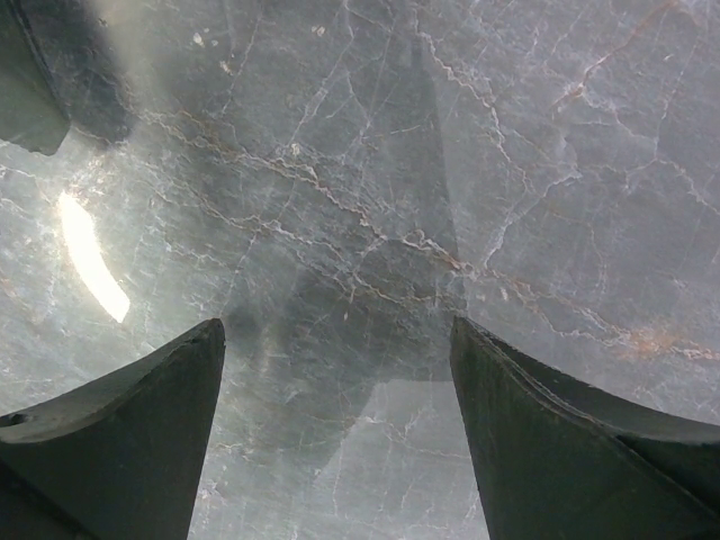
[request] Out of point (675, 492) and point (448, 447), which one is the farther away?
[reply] point (448, 447)
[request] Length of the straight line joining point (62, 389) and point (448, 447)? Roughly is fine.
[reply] about 5 in
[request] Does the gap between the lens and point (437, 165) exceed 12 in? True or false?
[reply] false
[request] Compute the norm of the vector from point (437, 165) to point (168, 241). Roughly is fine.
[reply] about 3 in
